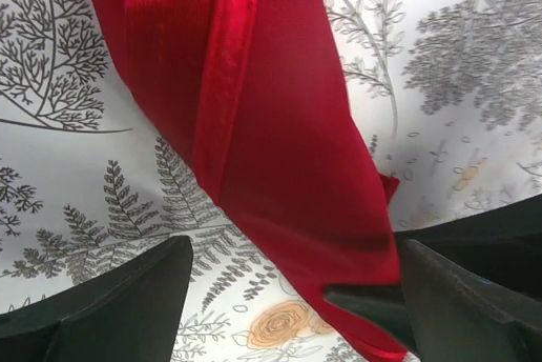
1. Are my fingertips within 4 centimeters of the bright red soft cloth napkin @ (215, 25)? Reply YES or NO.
NO
